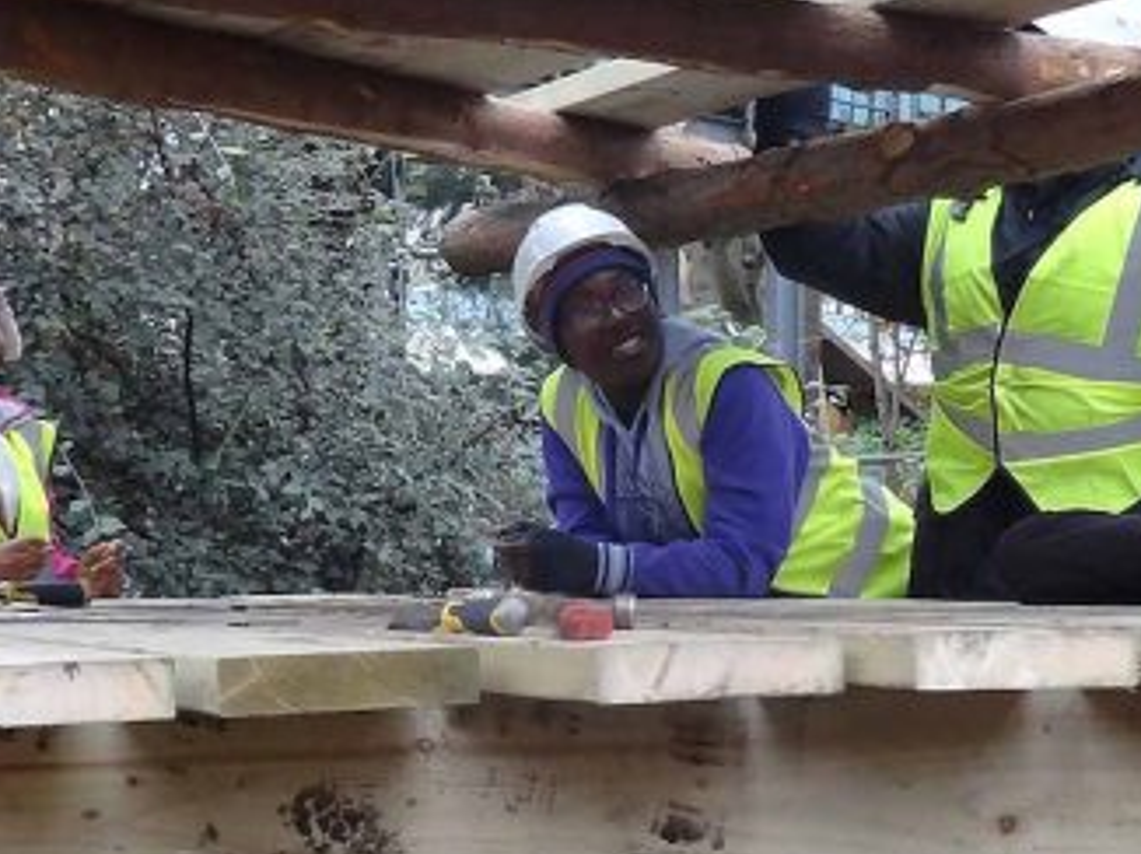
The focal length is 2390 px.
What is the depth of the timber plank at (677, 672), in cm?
219.3
